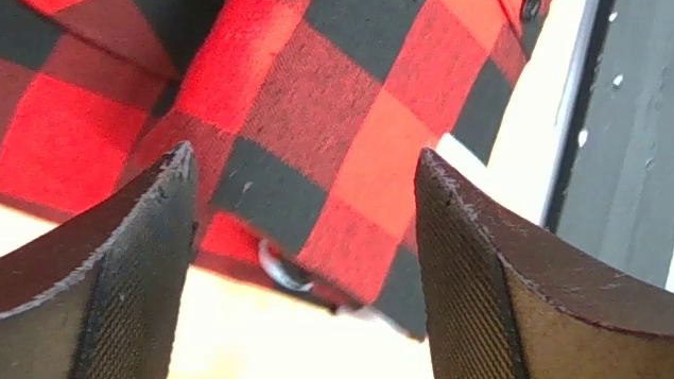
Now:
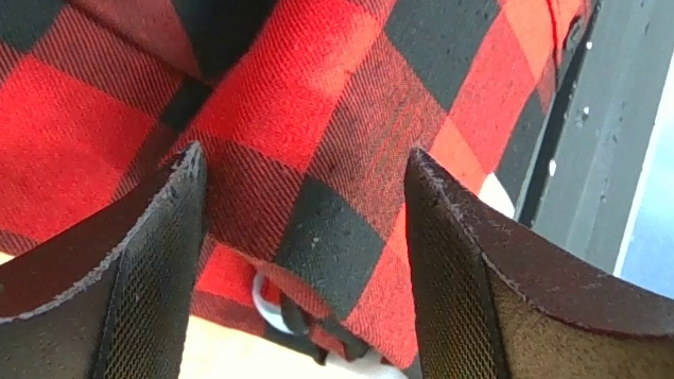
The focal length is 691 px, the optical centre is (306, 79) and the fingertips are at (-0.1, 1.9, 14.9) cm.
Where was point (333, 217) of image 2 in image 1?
[264, 167]
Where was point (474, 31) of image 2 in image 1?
[404, 12]
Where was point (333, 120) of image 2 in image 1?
[261, 92]
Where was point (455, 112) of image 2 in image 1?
[391, 82]
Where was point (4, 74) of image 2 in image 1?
[24, 88]
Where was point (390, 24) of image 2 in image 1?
[309, 14]
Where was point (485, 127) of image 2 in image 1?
[430, 95]
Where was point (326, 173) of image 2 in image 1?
[255, 134]
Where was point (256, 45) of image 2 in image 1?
[205, 42]
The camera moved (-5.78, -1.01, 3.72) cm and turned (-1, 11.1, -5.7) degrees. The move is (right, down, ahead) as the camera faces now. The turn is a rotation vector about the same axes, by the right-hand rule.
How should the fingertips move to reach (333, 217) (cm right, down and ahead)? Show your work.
Match in image 1: (264, 167)
Lens distortion: small
Without the rotation = (264, 167) rotated by (1, -11.1, 5.7) degrees = (118, 146)
Shift in x = 118 - 333 = -215 px
Pixels from centre = 118 - 306 = -188 px
Depth = (focal length × move right - pixels from centre × move ahead) / shift = (691 × (-5.78) - (-188) × 3.72) / (-215) = (-3993.98 - (-699.36)) / (-215) = -3294.62 / (-215) = 15.3 cm
Right of the camera = (x - centre x) × depth / focal length = (333 - 306) × 15.3 / 691 = 0.6 cm
Down from the camera = (y - centre y) × depth / focal length = (217 - 79) × 15.3 / 691 = 3.1 cm
Offset = (right, down, depth) - fingertips = (0.6, 3.1, 15.3) - (-0.1, 1.9, 14.9) = (0.7, 1.2, 0.4) cm
Between the fingers? maybe
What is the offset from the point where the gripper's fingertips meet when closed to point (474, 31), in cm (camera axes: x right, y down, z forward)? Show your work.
Match in image 1: (404, 12)
Lens distortion: small
Without the rotation = (404, 12) rotated by (1, -11.1, 5.7) degrees = (276, 4)
Shift in x = 276 - 474 = -198 px
Pixels from centre = 276 - 306 = -30 px
Depth = (focal length × move right - pixels from centre × move ahead) / shift = (691 × (-5.78) - (-30) × 3.72) / (-198) = (-3993.98 - (-111.6)) / (-198) = -3882.38 / (-198) = 19.6 cm
Right of the camera = (x - centre x) × depth / focal length = (474 - 306) × 19.6 / 691 = 4.8 cm
Down from the camera = (y - centre y) × depth / focal length = (31 - 79) × 19.6 / 691 = -1.4 cm
Offset = (right, down, depth) - fingertips = (4.8, -1.4, 19.6) - (-0.1, 1.9, 14.9) = (4.9, -3.3, 4.7) cm
Between the fingers? no
